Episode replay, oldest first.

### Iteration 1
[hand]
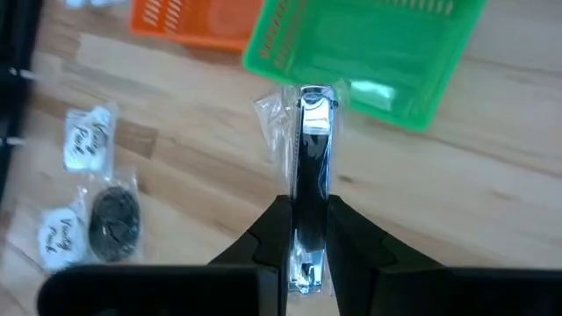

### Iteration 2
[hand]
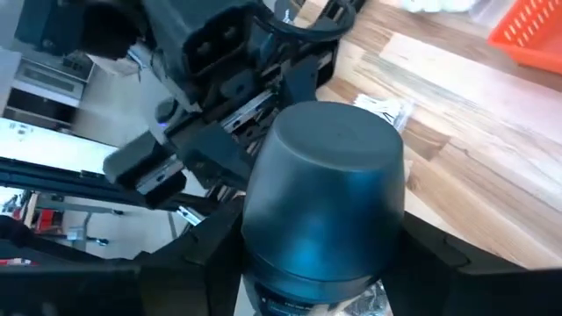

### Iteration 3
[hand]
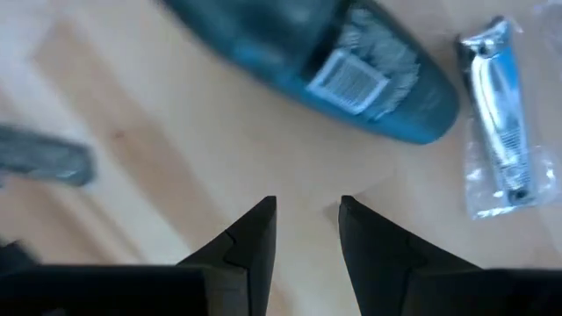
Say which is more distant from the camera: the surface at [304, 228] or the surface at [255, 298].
surface at [304, 228]
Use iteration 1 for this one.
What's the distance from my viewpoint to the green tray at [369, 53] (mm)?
256
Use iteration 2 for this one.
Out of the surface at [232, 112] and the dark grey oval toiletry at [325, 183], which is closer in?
dark grey oval toiletry at [325, 183]
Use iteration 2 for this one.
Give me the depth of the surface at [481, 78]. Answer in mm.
346
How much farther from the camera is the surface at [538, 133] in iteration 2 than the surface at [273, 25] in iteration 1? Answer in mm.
49
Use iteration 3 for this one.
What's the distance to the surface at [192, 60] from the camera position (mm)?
131
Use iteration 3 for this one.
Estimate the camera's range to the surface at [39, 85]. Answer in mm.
153
